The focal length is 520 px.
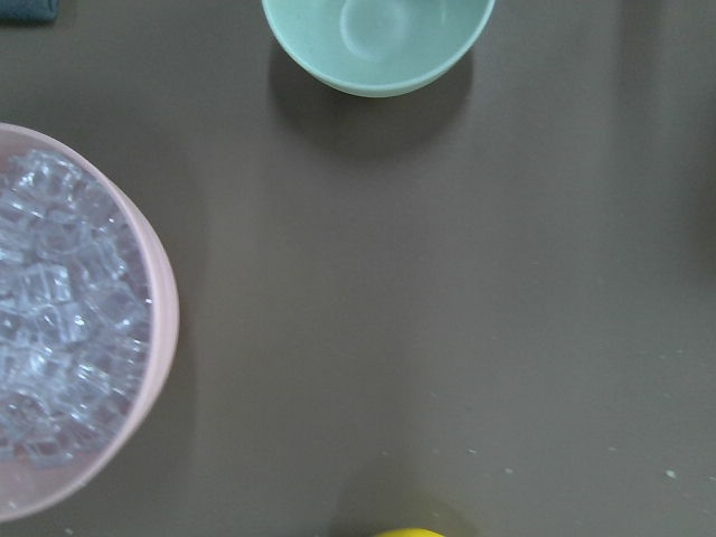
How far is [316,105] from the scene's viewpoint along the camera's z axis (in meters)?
0.347

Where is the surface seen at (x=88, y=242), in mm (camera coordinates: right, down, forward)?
(-150, -14, 287)

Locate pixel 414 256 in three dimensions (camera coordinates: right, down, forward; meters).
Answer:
(0.036, -0.007, 0.337)

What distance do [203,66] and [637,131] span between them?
28.9cm

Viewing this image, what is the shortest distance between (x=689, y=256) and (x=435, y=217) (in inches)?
6.26

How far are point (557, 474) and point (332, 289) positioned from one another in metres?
0.184

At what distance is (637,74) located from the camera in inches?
12.96

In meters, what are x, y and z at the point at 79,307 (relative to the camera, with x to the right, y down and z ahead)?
(-0.157, 0.023, 0.291)

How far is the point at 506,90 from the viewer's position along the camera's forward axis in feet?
1.102

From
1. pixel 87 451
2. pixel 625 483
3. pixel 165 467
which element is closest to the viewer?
pixel 87 451

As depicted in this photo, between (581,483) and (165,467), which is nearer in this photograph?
(581,483)

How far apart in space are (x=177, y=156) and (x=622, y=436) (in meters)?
0.342

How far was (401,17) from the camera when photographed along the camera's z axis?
340mm

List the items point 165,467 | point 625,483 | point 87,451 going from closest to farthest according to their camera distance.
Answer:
point 87,451 < point 625,483 < point 165,467

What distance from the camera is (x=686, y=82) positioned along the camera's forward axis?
1.070ft

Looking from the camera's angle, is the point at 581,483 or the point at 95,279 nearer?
the point at 95,279

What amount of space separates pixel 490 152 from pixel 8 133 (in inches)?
10.81

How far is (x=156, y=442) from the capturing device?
347 mm

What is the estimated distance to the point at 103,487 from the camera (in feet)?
1.143

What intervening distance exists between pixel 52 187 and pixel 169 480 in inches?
7.90

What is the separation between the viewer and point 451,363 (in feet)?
1.090

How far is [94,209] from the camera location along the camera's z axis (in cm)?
28.7

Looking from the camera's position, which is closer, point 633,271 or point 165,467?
point 633,271
